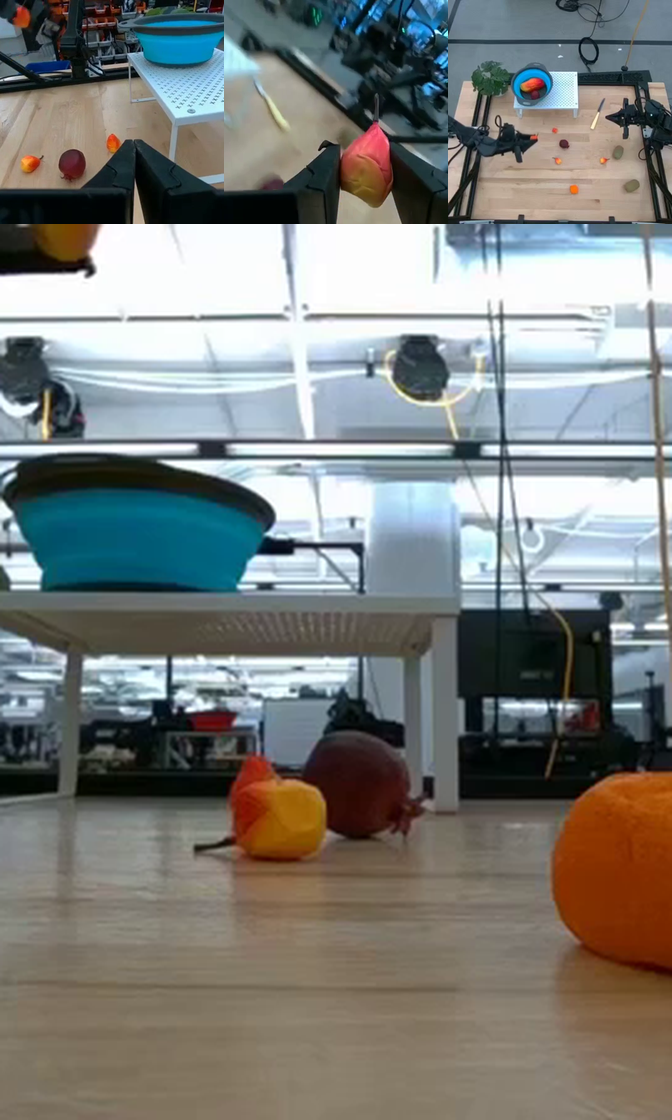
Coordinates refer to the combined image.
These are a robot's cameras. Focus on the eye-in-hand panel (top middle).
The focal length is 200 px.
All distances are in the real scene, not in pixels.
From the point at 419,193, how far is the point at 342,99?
26.84 inches

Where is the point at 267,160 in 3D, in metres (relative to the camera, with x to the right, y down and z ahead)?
(-0.130, 0.093, 0.388)

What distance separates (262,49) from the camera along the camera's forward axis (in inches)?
26.72

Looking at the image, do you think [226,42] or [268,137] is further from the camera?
[268,137]

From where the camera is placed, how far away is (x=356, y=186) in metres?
0.088

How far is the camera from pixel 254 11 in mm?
3699

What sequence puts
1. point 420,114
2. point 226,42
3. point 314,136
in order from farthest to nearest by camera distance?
point 420,114, point 314,136, point 226,42

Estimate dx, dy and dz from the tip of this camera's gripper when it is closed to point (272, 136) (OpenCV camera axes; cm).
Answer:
(-15.1, 3.2, 33.4)

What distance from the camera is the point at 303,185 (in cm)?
6.3

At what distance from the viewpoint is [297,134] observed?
493mm

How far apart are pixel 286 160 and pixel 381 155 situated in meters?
0.353

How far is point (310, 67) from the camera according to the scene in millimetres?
835

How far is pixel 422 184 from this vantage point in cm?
6.4

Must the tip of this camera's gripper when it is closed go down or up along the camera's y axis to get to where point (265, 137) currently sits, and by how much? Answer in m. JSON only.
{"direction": "down", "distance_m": 0.034}

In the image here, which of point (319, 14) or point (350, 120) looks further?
point (319, 14)

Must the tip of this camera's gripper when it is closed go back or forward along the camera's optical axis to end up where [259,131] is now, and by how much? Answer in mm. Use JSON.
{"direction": "forward", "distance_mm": 323}

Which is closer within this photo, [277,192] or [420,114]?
[277,192]

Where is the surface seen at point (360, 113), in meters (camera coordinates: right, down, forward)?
(0.088, 0.006, 0.709)

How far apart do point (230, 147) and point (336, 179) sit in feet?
1.118

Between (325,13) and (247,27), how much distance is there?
8.111 ft

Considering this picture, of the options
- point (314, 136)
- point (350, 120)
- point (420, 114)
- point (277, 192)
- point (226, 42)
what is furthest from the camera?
point (420, 114)

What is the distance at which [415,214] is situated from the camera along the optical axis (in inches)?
2.75

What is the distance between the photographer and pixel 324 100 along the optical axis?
0.705m

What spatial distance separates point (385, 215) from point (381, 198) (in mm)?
431

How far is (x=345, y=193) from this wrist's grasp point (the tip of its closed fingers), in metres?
0.366

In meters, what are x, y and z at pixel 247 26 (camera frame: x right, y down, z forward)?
(-1.304, -1.271, 3.041)
